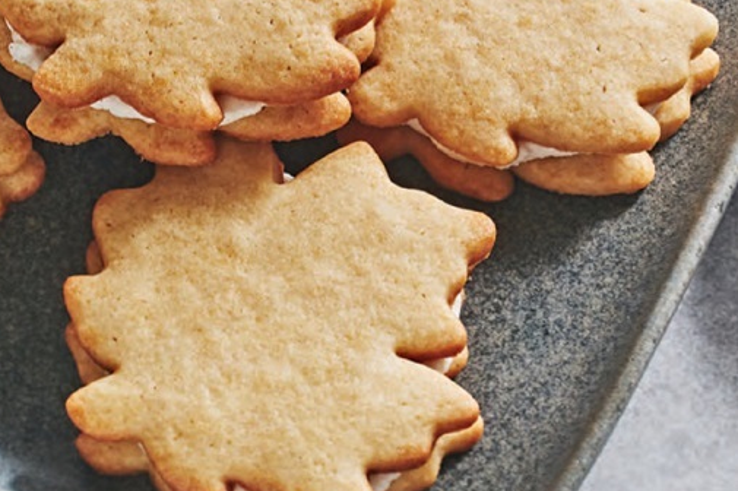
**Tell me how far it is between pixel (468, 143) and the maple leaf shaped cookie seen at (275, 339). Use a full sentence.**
Measured point to point, pixel (468, 143) and the maple leaf shaped cookie seen at (275, 339) are 4.7 cm apart.

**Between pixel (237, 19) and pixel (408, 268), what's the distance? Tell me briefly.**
distance from pixel (237, 19) to pixel (408, 268) is roughly 5.0 cm

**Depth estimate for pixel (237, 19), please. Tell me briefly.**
Pixel (237, 19) has a depth from the camera of 40.2 cm.

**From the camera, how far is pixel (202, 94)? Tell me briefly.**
The camera depth at pixel (202, 94) is 39.9 cm.

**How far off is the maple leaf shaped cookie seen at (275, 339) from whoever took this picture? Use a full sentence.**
The camera depth at the maple leaf shaped cookie seen at (275, 339) is 40.0 cm.

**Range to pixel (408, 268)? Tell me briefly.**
Pixel (408, 268) sits 40.4 cm from the camera.

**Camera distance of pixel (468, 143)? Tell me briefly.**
The photo places pixel (468, 143) at a depth of 41.1 cm.

